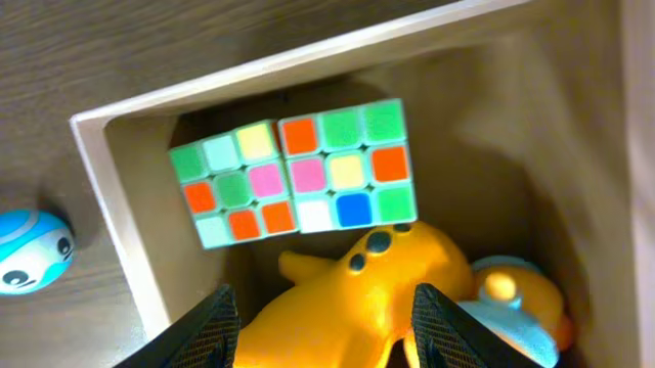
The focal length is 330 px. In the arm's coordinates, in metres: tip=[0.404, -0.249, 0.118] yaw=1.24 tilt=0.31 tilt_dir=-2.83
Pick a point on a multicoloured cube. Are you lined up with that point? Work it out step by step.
Multicoloured cube: pixel (335, 185)
Going straight down, the gripper lands at: (353, 227)
Gap right in the picture ≈ -0.009 m
Gap up in the picture ≈ 0.020 m
Picture right, in the arm's axes = (cos(yaw), sin(yaw)) = (cos(1.24), sin(1.24)) = (0.325, 0.946)
Picture up, in the arm's axes = (-sin(yaw), cos(yaw)) = (-0.946, 0.325)
Move = gap right * picture right + gap up * picture up = -0.009 * (0.325, 0.946) + 0.020 * (-0.946, 0.325) = (-0.022, -0.002) m
Goal = tip + move = (0.404, -0.249) + (-0.022, -0.002) = (0.382, -0.251) m
Length of the move = sqrt((-0.022)^2 + (-0.002)^2) = 0.022 m
Lined up (within 0.02 m)? 0.022 >= 0.02, so no
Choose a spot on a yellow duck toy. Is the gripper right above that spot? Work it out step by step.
Yellow duck toy: pixel (333, 325)
Going straight down, the gripper lands at: (353, 227)
Gap right in the picture ≈ -0.007 m
Gap up in the picture ≈ -0.046 m
Picture right, in the arm's axes = (cos(yaw), sin(yaw)) = (cos(1.24), sin(1.24)) = (0.325, 0.946)
Picture up, in the arm's axes = (-sin(yaw), cos(yaw)) = (-0.946, 0.325)
Move = gap right * picture right + gap up * picture up = -0.007 * (0.325, 0.946) + (-0.046) * (-0.946, 0.325) = (0.041, -0.022) m
Goal = tip + move = (0.404, -0.249) + (0.041, -0.022) = (0.445, -0.271) m
Length of the move = sqrt(0.041^2 + (-0.022)^2) = 0.047 m
Lined up (within 0.02 m)? 0.047 >= 0.02, so no
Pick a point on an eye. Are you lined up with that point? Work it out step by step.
Eye: pixel (62, 244)
Going straight down, the gripper lands at: (353, 227)
Gap right in the picture ≈ -0.218 m
Gap up in the picture ≈ -0.042 m
Picture right, in the arm's axes = (cos(yaw), sin(yaw)) = (cos(1.24), sin(1.24)) = (0.325, 0.946)
Picture up, in the arm's axes = (-sin(yaw), cos(yaw)) = (-0.946, 0.325)
Move = gap right * picture right + gap up * picture up = -0.218 * (0.325, 0.946) + (-0.042) * (-0.946, 0.325) = (-0.031, -0.220) m
Goal = tip + move = (0.404, -0.249) + (-0.031, -0.220) = (0.373, -0.469) m
Length of the move = sqrt((-0.031)^2 + (-0.220)^2) = 0.222 m
Lined up (within 0.02 m)? 0.222 >= 0.02, so no
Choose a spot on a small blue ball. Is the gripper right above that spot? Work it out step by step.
Small blue ball: pixel (37, 244)
Going straight down, the gripper lands at: (353, 227)
Gap right in the picture ≈ -0.221 m
Gap up in the picture ≈ -0.037 m
Picture right, in the arm's axes = (cos(yaw), sin(yaw)) = (cos(1.24), sin(1.24)) = (0.325, 0.946)
Picture up, in the arm's axes = (-sin(yaw), cos(yaw)) = (-0.946, 0.325)
Move = gap right * picture right + gap up * picture up = -0.221 * (0.325, 0.946) + (-0.037) * (-0.946, 0.325) = (-0.037, -0.221) m
Goal = tip + move = (0.404, -0.249) + (-0.037, -0.221) = (0.367, -0.470) m
Length of the move = sqrt((-0.037)^2 + (-0.221)^2) = 0.224 m
Lined up (within 0.02 m)? 0.224 >= 0.02, so no
